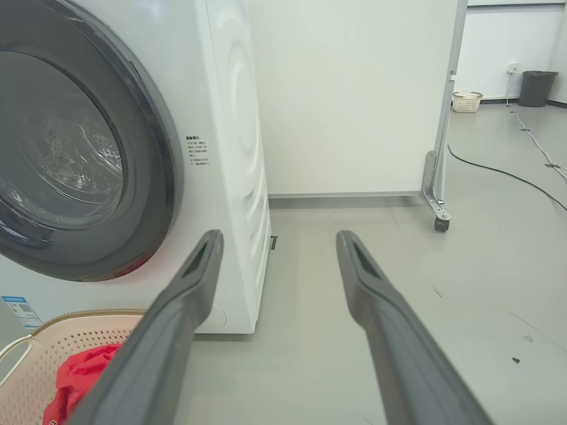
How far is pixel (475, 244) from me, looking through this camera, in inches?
Approx. 36.3 inches.
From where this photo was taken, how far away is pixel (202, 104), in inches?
Approx. 15.6 inches.
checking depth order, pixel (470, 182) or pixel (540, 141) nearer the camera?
Pixel (470, 182).
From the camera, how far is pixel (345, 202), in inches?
Approx. 48.3 inches.
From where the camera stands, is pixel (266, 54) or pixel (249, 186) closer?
Pixel (249, 186).
